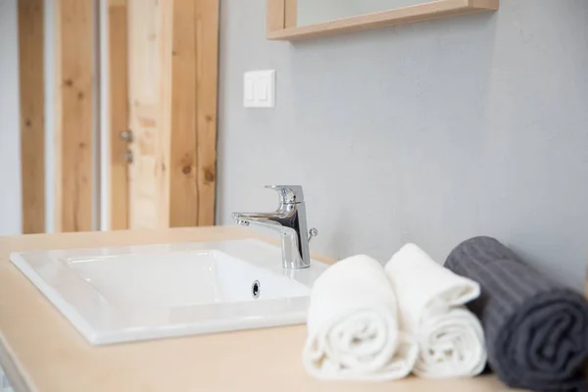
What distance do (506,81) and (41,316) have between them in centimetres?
72

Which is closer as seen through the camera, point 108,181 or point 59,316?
point 59,316

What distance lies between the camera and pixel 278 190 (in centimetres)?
136

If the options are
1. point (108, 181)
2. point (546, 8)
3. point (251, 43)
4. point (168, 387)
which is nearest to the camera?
point (168, 387)

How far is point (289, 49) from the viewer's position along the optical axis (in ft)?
5.31

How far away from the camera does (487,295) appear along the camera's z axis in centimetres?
80

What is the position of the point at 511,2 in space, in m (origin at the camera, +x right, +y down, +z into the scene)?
(0.31, -0.27, 1.04)

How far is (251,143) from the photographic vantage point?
5.89ft

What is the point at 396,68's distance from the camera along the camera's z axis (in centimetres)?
127

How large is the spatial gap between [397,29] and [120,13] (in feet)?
5.29

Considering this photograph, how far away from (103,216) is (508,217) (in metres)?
2.33

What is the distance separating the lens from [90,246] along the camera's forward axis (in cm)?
151

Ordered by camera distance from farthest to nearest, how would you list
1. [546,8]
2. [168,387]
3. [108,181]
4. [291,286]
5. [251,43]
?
[108,181] > [251,43] > [291,286] > [546,8] > [168,387]

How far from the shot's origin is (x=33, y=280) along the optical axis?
1.17 m

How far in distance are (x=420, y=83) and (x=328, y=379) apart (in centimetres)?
60

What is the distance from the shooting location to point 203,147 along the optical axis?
1938 mm

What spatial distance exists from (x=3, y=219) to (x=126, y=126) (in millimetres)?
1498

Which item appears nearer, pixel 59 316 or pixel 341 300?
pixel 341 300

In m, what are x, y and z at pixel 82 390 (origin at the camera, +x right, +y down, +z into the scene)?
(-0.21, 0.20, 0.75)

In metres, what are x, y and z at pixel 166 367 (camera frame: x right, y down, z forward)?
(-0.14, 0.19, 0.82)

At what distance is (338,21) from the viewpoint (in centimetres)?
133

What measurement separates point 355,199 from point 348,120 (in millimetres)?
153

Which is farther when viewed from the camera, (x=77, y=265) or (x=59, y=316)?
(x=77, y=265)
